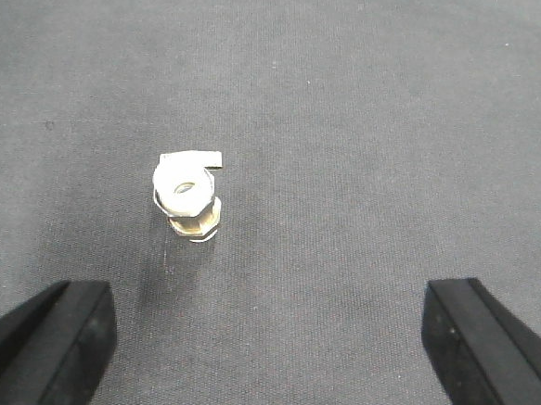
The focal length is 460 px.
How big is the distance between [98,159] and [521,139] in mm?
385

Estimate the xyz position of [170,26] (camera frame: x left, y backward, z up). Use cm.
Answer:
(10.3, -46.1, 18.1)

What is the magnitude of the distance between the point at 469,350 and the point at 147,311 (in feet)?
1.006

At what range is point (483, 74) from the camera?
455 mm

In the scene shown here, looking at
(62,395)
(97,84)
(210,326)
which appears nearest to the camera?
(62,395)

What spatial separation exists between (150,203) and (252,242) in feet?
0.306

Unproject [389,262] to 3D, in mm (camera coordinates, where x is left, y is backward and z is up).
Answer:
(-97, -380, -49)

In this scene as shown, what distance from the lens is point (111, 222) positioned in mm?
382

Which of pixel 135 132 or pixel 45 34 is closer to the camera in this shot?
pixel 135 132

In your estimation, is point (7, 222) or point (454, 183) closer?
point (7, 222)

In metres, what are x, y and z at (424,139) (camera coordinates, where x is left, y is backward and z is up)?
(-0.142, -0.424, 0.059)

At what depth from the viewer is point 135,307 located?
0.358 meters

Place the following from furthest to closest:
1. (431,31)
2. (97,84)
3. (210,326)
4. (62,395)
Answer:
(431,31), (97,84), (210,326), (62,395)

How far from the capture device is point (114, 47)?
0.447 metres

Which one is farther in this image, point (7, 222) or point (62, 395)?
point (7, 222)

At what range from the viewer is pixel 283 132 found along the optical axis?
0.420 m

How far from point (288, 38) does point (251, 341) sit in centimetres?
29.5

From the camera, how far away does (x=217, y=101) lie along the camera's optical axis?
1.411 ft

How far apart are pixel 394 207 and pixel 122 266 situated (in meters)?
0.232

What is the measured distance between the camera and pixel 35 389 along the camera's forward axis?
0.254 ft

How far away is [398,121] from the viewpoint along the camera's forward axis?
16.92 inches

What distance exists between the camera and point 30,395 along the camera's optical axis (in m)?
0.076

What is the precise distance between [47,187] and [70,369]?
0.343 metres
